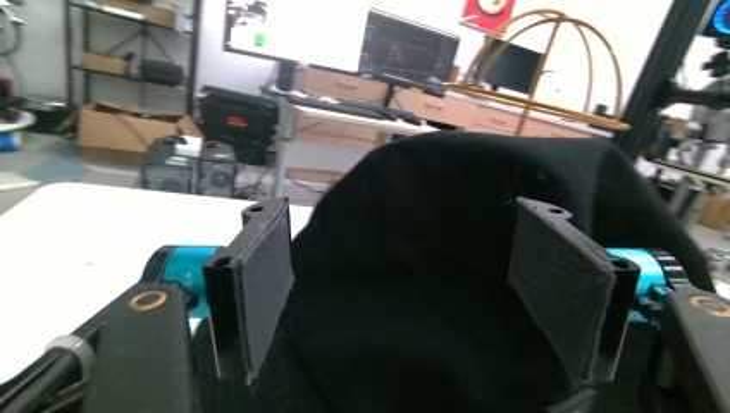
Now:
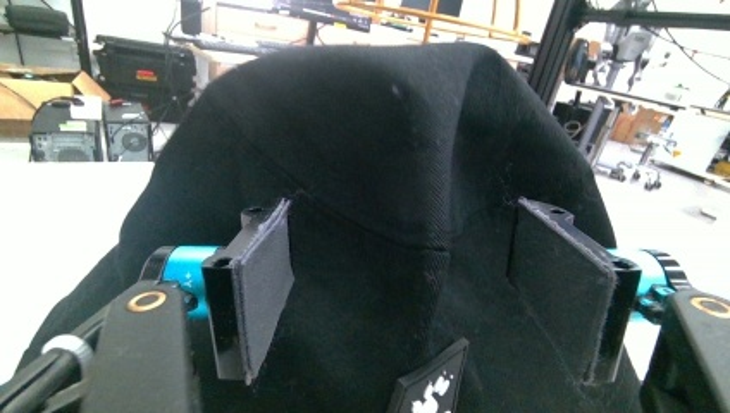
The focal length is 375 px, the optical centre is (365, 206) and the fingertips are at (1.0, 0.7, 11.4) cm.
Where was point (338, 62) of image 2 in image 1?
[488, 149]
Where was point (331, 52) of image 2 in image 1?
[480, 140]
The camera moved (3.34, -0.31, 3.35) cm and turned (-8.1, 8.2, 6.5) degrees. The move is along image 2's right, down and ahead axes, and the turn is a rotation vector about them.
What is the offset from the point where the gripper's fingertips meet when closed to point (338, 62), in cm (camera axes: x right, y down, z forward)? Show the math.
In image 1: (488, 149)
Lens distortion: small
Without the rotation = (488, 149) rotated by (8.1, -8.2, -6.5) degrees = (424, 85)
Parallax in x = 424 - 338 = 86 px
Pixels from centre = 424 - 365 = 59 px
Depth = (focal length * move right - pixels from centre * move ahead) / parallax = (375 * 3.34 - 59 * 3.35) / 86 = (1252.5 - 197.65) / 86 = 1054.85 / 86 = 12.3 cm
Right of the camera = (x - centre x) * depth / focal length = (338 - 365) * 12.3 / 375 = -0.9 cm
Down from the camera = (y - centre y) * depth / focal length = (62 - 206) * 12.3 / 375 = -4.7 cm
From the fingertips = (right, down, depth) - fingertips = (-0.9, -4.7, 12.3) - (1.0, 0.7, 11.4) = (-1.9, -5.4, 0.9) cm
If I closed now, would that point be between the fingertips? no
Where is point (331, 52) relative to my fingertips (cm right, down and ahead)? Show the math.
In image 1: (480, 140)
Lens distortion: small
Without the rotation = (480, 140) rotated by (8.1, -8.2, -6.5) degrees = (415, 77)
Parallax in x = 415 - 331 = 84 px
Pixels from centre = 415 - 365 = 50 px
Depth = (focal length * move right - pixels from centre * move ahead) / parallax = (375 * 3.34 - 50 * 3.35) / 84 = (1252.5 - 167.5) / 84 = 1085 / 84 = 12.9 cm
Right of the camera = (x - centre x) * depth / focal length = (331 - 365) * 12.9 / 375 = -1.2 cm
Down from the camera = (y - centre y) * depth / focal length = (52 - 206) * 12.9 / 375 = -5.3 cm
From the fingertips = (right, down, depth) - fingertips = (-1.2, -5.3, 12.9) - (1.0, 0.7, 11.4) = (-2.2, -6.0, 1.5) cm
If I closed now, would that point be between the fingertips? no
